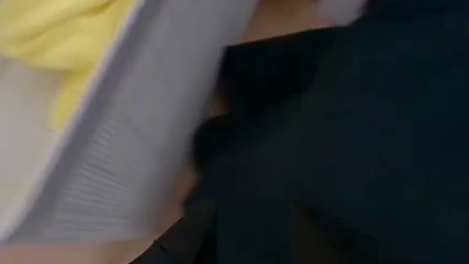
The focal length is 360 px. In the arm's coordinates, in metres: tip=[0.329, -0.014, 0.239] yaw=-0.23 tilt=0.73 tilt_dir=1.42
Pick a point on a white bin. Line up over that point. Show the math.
White bin: pixel (11, 182)
Spot straight below the gripper: (253, 254)
Error right in the image ~ -0.257 m
Error up in the image ~ 0.091 m
Image right, in the arm's axes = (cos(yaw), sin(yaw)) = (cos(-0.23), sin(-0.23)) = (0.974, -0.228)
Image up, in the arm's axes = (-sin(yaw), cos(yaw)) = (0.228, 0.974)
Move = error right * image right + error up * image up = -0.257 * (0.974, -0.228) + 0.091 * (0.228, 0.974) = (-0.230, 0.147) m
Goal = tip + move = (0.329, -0.014) + (-0.230, 0.147) = (0.099, 0.133) m
Length of the move = sqrt((-0.230)**2 + 0.147**2) = 0.273 m
Lined up to begin with (within 0.02 m)? 0.273 >= 0.02, so no
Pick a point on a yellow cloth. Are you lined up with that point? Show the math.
Yellow cloth: pixel (62, 12)
Spot straight below the gripper: (253, 254)
Error right in the image ~ -0.162 m
Error up in the image ~ 0.209 m
Image right, in the arm's axes = (cos(yaw), sin(yaw)) = (cos(-0.23), sin(-0.23)) = (0.974, -0.228)
Image up, in the arm's axes = (-sin(yaw), cos(yaw)) = (0.228, 0.974)
Move = error right * image right + error up * image up = -0.162 * (0.974, -0.228) + 0.209 * (0.228, 0.974) = (-0.110, 0.241) m
Goal = tip + move = (0.329, -0.014) + (-0.110, 0.241) = (0.219, 0.227) m
Length of the move = sqrt((-0.110)**2 + 0.241**2) = 0.265 m
Lined up (within 0.02 m)? 0.265 >= 0.02, so no
